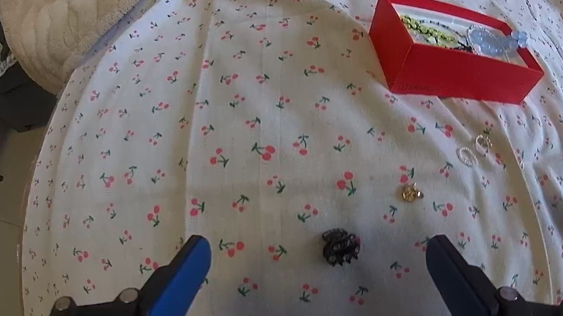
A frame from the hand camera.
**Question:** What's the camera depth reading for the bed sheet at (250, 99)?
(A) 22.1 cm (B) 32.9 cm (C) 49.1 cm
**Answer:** (A) 22.1 cm

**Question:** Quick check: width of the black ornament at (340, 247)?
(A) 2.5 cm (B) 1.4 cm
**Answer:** (A) 2.5 cm

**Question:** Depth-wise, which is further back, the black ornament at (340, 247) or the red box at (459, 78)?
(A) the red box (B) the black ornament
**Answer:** (A) the red box

